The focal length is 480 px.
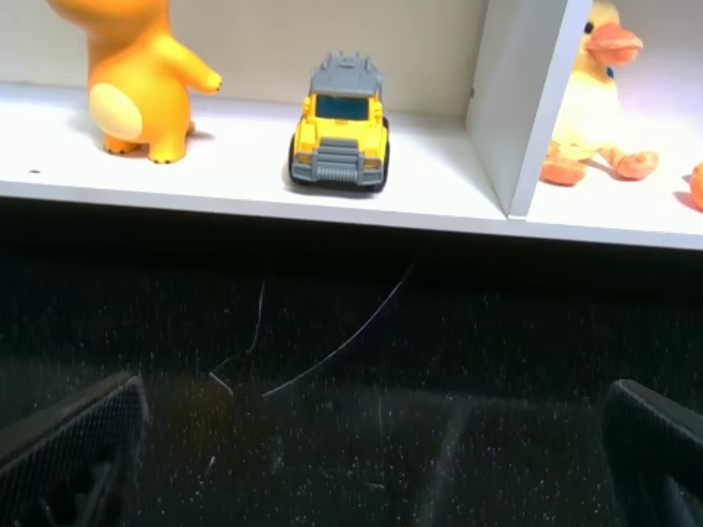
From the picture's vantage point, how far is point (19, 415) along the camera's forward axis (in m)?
0.26

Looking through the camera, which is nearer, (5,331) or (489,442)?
(489,442)

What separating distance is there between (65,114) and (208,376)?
26.7 cm

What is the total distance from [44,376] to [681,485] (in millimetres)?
320

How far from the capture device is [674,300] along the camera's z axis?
390mm

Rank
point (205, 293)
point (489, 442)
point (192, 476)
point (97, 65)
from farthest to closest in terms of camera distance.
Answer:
point (205, 293) → point (97, 65) → point (489, 442) → point (192, 476)

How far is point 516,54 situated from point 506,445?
0.24 metres

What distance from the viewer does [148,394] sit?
27.9 centimetres

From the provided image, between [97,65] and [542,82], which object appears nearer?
[542,82]

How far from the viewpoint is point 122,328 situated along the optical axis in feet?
1.05

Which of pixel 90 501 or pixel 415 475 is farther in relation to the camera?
pixel 415 475

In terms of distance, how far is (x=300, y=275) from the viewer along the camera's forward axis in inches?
15.13

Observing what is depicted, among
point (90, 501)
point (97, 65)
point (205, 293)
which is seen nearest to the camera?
point (90, 501)

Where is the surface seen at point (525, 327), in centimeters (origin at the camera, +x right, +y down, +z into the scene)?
(12.8, 4.7, 35.2)

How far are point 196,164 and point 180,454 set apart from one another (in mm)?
189

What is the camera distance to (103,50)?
0.29 m

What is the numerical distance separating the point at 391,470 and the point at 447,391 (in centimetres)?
6.8

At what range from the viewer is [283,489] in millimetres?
237

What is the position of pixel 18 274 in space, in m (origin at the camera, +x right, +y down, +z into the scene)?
(-0.258, 0.009, 0.361)

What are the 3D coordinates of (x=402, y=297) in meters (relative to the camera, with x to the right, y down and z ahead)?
(0.039, 0.027, 0.370)

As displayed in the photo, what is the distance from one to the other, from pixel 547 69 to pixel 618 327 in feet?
0.69

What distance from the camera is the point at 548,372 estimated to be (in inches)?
12.48

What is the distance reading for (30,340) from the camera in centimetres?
30.7
